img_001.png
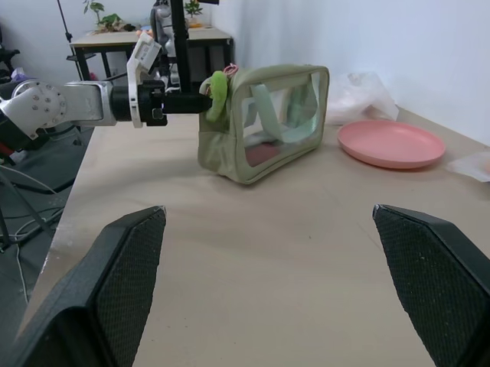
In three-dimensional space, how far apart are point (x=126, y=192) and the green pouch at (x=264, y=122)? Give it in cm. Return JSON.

{"answer_cm": 23.9}

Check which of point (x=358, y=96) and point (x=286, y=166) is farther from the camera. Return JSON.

{"answer": "point (x=358, y=96)"}

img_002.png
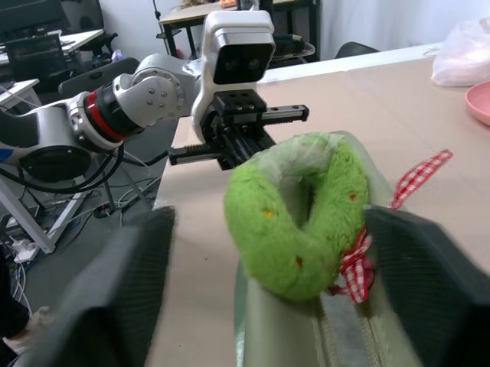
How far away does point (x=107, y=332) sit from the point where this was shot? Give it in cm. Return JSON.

{"answer_cm": 6.0}

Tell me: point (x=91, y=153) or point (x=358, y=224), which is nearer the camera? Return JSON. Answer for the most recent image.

{"answer": "point (x=358, y=224)"}

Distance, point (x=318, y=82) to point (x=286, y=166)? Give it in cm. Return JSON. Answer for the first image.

{"answer_cm": 15.9}

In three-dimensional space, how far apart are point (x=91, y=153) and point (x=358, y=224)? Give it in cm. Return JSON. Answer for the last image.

{"answer_cm": 30.6}

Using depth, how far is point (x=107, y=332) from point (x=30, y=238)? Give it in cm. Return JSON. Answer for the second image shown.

{"answer_cm": 181.7}

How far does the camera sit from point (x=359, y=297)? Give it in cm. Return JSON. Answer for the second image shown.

{"answer_cm": 10.4}

